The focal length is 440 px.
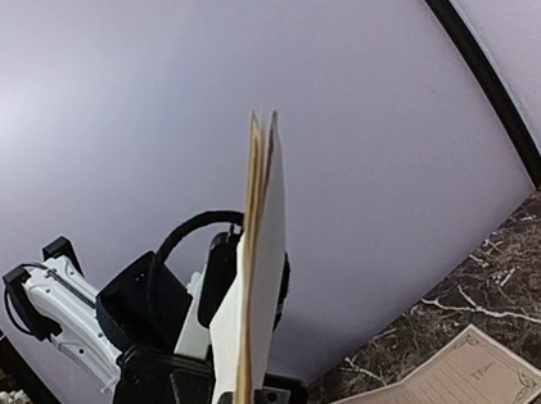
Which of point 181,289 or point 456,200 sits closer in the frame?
point 181,289

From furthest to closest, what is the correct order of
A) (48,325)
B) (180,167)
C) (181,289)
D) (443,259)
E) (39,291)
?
(443,259) → (180,167) → (48,325) → (39,291) → (181,289)

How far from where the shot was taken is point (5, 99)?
0.632 metres

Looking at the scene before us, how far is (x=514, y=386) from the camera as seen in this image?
1.352 ft

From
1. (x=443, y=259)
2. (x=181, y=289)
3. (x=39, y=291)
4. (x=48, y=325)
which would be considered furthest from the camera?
(x=443, y=259)

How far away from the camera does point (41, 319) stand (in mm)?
457

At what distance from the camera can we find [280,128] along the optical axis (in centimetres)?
71.0

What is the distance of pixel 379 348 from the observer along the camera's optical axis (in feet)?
2.188

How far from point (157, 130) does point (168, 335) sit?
0.458m

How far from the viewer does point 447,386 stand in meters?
0.488

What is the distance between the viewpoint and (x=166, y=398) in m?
0.212

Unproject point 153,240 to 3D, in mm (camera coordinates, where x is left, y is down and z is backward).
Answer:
(186, 62, -686)

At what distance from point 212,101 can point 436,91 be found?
0.406 meters

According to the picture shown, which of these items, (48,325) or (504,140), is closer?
(48,325)

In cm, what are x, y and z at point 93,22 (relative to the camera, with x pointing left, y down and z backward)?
(29.3, -29.9, -64.9)

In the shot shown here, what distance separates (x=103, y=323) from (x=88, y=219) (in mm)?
404

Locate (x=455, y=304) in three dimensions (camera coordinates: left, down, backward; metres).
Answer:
(-0.287, 0.160, -0.631)

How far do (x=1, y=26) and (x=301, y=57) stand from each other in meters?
0.527

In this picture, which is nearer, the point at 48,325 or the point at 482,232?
the point at 48,325

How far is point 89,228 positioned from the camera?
2.192 feet

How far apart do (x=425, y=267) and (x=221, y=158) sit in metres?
0.412

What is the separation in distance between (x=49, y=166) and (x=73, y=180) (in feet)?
0.160

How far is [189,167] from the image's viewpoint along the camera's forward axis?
0.689 metres
